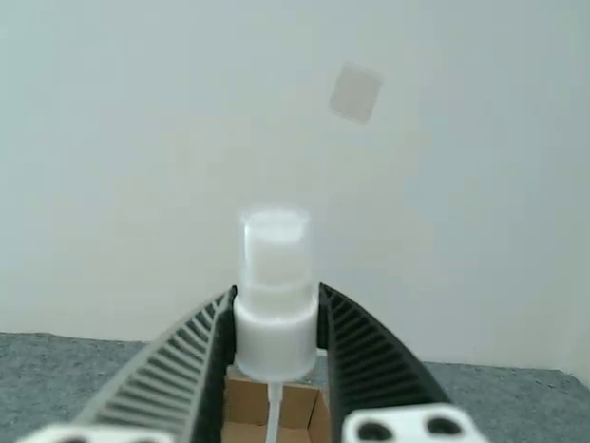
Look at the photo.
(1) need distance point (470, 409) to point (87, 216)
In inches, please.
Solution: I'd say 22.1 inches.
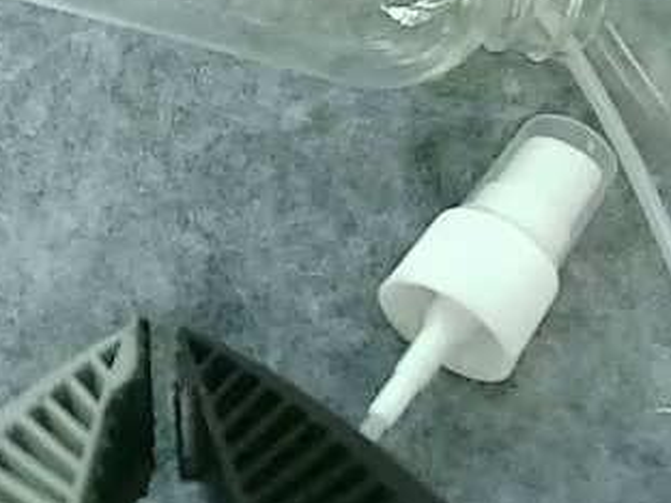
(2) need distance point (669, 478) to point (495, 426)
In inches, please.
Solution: I'd say 1.2 inches.
